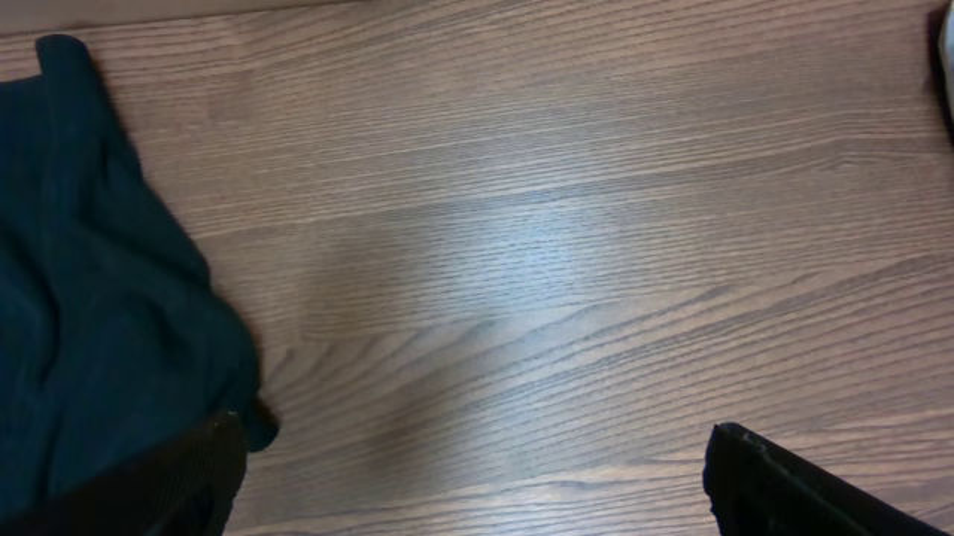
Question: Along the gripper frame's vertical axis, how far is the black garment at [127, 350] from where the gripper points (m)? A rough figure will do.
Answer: The up/down offset of the black garment at [127, 350] from the tool axis, in the tool frame, is 0.11 m down.

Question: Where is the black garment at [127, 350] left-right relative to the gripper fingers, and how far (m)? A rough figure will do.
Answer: In the left-right direction, the black garment at [127, 350] is displaced from the claw by 0.23 m left.

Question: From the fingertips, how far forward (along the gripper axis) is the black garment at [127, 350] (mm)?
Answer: Only counting the approach direction, the black garment at [127, 350] is forward of the fingertip plane by 187 mm.

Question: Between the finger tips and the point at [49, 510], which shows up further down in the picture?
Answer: In the picture, the point at [49, 510] appears further down.

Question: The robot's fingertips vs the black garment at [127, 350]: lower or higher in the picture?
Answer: In the picture, the robot's fingertips appear lower than the black garment at [127, 350].

